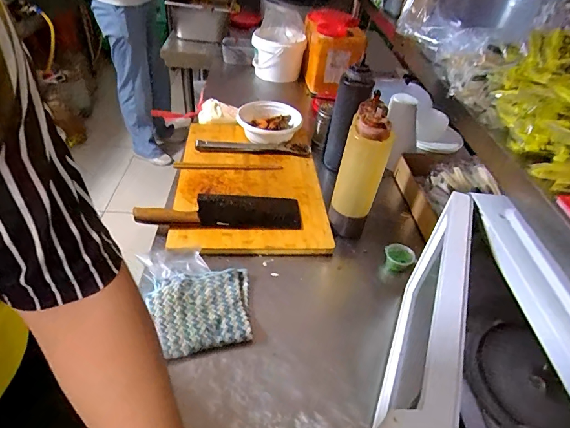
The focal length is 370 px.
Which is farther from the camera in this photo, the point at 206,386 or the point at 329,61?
the point at 329,61

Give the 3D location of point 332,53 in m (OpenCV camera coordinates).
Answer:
(0.149, -0.504, 1.163)

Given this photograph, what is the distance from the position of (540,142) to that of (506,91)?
96mm

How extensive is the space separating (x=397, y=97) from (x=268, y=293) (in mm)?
576

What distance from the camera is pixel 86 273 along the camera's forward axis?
292 mm

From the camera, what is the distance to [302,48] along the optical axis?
1.21m

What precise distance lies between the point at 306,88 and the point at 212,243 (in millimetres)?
740

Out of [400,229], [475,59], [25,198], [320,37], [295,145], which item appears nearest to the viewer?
[25,198]

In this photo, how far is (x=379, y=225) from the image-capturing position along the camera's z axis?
32.25 inches

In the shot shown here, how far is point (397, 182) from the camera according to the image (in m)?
0.92

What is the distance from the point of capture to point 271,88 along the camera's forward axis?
1.29 metres

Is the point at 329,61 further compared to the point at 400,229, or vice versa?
the point at 329,61

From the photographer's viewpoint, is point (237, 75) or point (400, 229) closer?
point (400, 229)

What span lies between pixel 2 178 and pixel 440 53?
0.71 m

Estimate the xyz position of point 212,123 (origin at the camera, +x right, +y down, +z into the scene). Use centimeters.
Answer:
(-20.2, -25.2, 103.6)

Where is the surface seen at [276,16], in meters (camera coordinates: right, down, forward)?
(-0.030, -0.687, 1.287)

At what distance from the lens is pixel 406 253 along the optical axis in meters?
0.71

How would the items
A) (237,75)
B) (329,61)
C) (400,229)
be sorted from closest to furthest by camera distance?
(400,229) → (329,61) → (237,75)

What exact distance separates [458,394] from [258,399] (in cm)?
27.5

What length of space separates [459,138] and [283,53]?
0.60 metres

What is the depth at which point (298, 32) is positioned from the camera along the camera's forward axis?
1225 millimetres

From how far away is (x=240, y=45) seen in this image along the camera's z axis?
134.2 cm

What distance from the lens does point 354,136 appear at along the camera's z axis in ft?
2.10
